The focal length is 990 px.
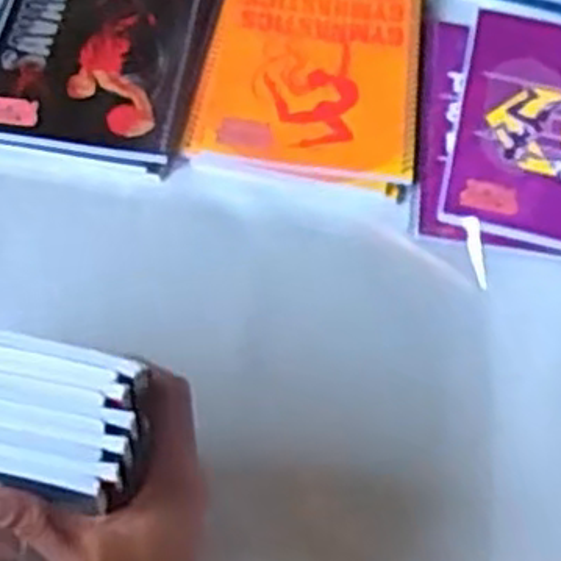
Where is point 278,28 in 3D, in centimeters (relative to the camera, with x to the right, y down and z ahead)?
(-0.1, -19.1, 74.1)

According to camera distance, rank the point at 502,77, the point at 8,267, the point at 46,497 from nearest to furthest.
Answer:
the point at 46,497 → the point at 8,267 → the point at 502,77

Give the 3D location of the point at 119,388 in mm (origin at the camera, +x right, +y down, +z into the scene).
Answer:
(-66, 44, 406)

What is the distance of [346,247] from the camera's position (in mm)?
668

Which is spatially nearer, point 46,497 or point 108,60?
point 46,497

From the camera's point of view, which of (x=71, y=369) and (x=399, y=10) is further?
(x=399, y=10)

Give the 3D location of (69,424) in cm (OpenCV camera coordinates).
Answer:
(-8.4, 5.7, 39.7)

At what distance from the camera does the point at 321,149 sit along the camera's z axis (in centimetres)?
69.0

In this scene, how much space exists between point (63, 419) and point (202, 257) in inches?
10.94

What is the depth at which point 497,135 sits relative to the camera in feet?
2.318

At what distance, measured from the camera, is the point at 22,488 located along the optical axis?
39.8 cm

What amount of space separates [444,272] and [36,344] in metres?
0.326

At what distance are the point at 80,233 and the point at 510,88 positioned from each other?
0.329 m

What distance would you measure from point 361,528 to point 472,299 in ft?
0.542

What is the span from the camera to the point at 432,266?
66.2cm

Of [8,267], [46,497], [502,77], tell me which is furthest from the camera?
[502,77]

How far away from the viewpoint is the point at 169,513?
428 millimetres

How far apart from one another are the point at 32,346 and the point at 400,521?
27.4cm

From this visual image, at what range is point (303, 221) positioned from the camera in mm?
673

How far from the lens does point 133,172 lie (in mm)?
679

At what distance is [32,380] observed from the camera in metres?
0.404

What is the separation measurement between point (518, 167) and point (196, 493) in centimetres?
36.7
